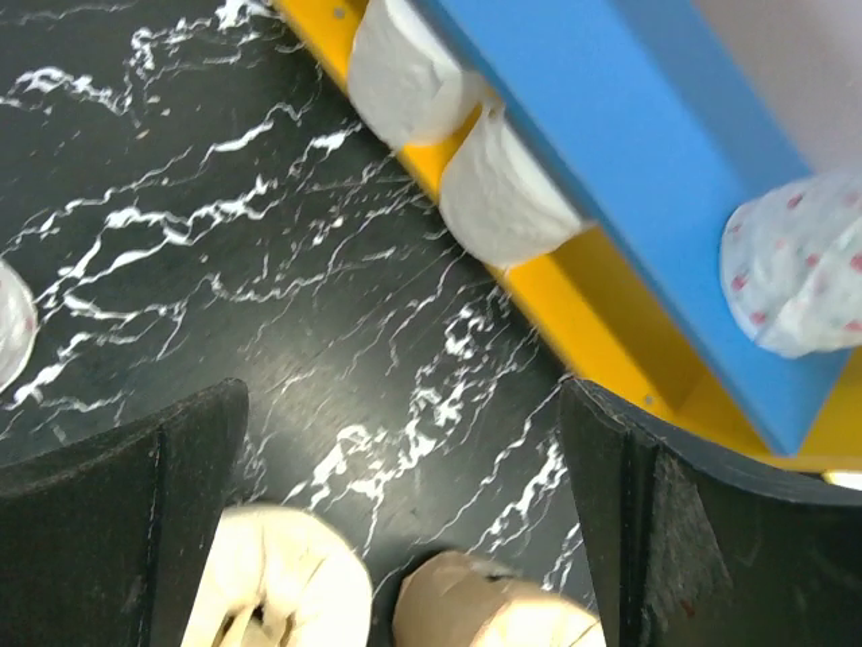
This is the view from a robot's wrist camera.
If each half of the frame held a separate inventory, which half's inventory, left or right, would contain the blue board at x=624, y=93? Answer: right
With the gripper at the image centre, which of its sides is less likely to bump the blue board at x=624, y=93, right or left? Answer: left
